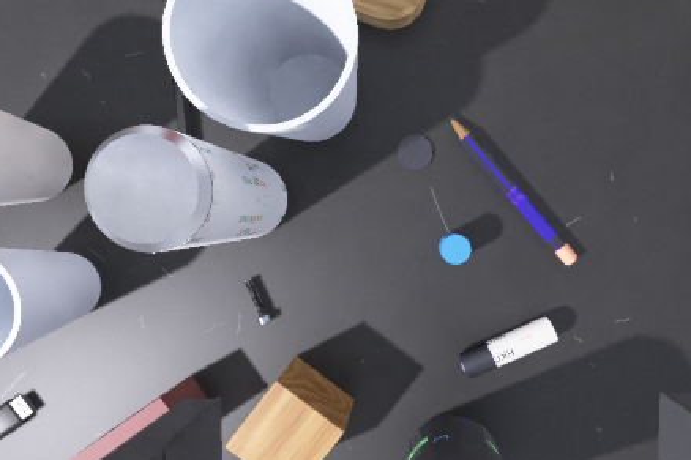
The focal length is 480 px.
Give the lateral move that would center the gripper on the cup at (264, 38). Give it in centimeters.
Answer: 9 cm to the left.
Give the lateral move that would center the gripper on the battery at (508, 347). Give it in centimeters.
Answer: 6 cm to the right.
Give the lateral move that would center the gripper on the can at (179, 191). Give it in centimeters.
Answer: 10 cm to the left.
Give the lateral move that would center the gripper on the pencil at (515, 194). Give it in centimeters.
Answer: 7 cm to the right.
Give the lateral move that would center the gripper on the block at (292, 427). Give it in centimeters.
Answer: 7 cm to the left.
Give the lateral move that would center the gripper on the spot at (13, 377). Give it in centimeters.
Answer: 28 cm to the left.
